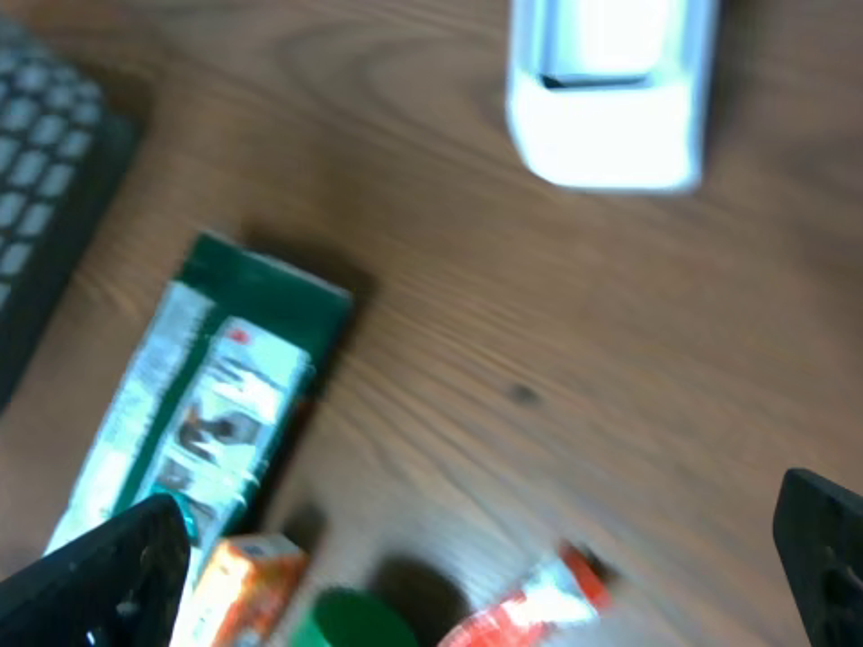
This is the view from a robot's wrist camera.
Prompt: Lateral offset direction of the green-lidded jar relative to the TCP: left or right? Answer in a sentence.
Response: That's left.

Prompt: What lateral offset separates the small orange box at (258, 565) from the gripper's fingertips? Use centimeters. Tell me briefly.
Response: About 12 centimeters left.

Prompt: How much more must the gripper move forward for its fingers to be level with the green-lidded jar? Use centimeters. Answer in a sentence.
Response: I'd say 13 centimeters.

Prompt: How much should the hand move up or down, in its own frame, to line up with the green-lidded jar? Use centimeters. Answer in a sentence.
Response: Shift 19 centimeters down to line up.

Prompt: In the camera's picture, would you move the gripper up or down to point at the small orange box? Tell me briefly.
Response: Down, in the image.

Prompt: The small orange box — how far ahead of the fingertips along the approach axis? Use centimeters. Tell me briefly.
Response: 17 centimeters or so.

